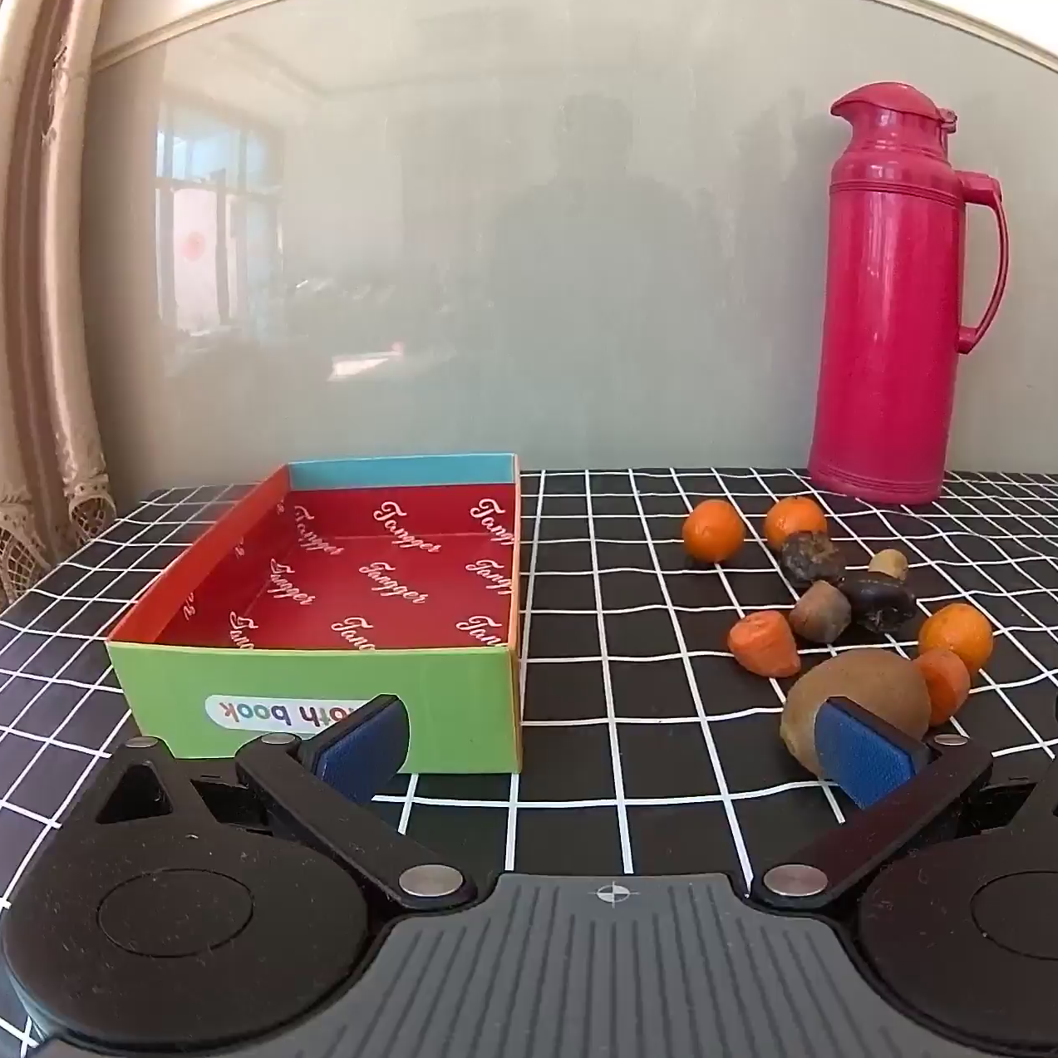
Suppose a toy car drives from the kiwi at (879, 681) straight to the photo's right side. Does it have to cross the middle of the photo?
Answer: no
Which side of the orange fruit at (713, 530) would I tap, left or right as seen in the image, to move it closer to the kiwi?
Answer: left
Suppose a calibration error shifted a marker from the small orange at (957, 628) to the orange fruit at (713, 530). In which direction is the shift, right or left?
Answer: left
Moving at the same steady speed straight from the camera, which could the gripper reach first, the kiwi or the orange fruit at (713, 530)?
Answer: the kiwi
